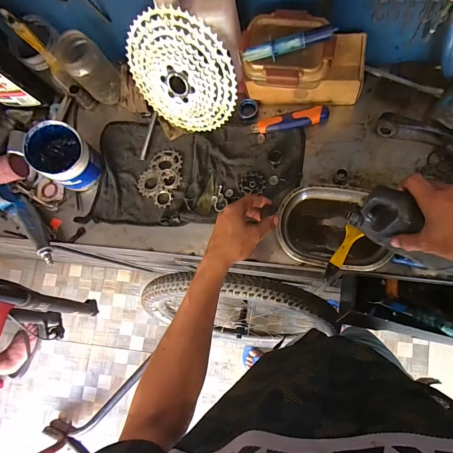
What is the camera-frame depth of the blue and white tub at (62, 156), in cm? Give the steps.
Edge pixels: (26, 134), (100, 175)
Real size across the view ~ 16.6 cm
Size in pixels = sqrt((100 - 26)**2 + (175 - 134)**2) = 85 px
Focal length ~ 300 px
Depth = focal length * real size / size in pixels = 300 * 16.6 / 85 = 58.6 cm
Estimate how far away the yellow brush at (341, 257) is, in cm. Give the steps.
Edge pixels: (356, 228), (330, 283)
Real size across the view ~ 11.0 cm
Size in pixels = sqrt((356 - 330)**2 + (283 - 228)**2) = 61 px
Depth = focal length * real size / size in pixels = 300 * 11.0 / 61 = 54.1 cm
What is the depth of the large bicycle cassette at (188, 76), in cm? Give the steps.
Edge pixels: (179, 6), (179, 128)
Real size across the view ~ 21.7 cm
Size in pixels = 128 - 6 = 122 px
Depth = focal length * real size / size in pixels = 300 * 21.7 / 122 = 53.4 cm
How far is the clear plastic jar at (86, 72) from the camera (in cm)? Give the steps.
Edge pixels: (58, 36), (120, 98)
Real size across the view ~ 17.3 cm
Size in pixels = sqrt((120 - 58)**2 + (98 - 36)**2) = 88 px
Depth = focal length * real size / size in pixels = 300 * 17.3 / 88 = 59.0 cm
